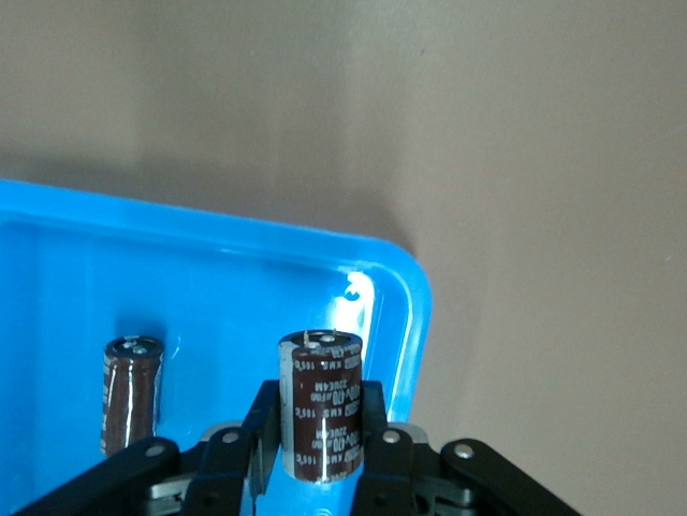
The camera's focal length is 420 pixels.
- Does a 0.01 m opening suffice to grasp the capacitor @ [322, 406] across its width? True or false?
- false
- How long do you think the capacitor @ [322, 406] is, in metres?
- 0.051 m
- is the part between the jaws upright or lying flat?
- Upright in the view, terminals up
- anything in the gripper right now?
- Yes, a dark brown cylindrical capacitor with white printing is between the jaws.
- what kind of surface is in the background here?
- It's a plain, smooth grey-beige surface.
